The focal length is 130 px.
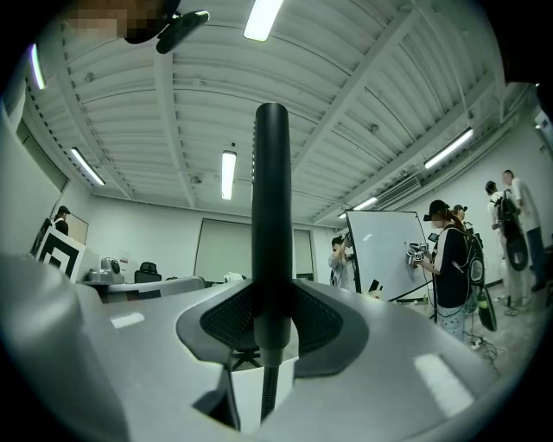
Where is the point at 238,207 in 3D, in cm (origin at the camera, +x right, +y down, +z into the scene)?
(-96.8, -26.2, 331.9)

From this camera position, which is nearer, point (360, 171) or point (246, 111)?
point (246, 111)

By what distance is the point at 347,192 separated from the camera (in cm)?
279.7

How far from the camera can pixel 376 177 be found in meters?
2.118

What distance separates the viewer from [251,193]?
2.795 metres

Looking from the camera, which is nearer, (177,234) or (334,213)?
(177,234)

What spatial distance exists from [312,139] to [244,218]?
102.77 inches

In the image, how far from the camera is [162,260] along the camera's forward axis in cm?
234.2

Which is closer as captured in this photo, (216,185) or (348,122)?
(348,122)

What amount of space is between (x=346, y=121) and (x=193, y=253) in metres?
3.758

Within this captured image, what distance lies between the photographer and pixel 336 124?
4.536 ft

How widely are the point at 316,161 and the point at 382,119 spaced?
1.146 metres

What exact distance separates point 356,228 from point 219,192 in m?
2.612

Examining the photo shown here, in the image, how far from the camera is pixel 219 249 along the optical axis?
9.801 feet

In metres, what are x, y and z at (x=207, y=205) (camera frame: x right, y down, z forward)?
(-1.707, -0.316, 3.043)

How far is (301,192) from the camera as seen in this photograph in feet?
8.593

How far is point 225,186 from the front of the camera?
199.6 cm
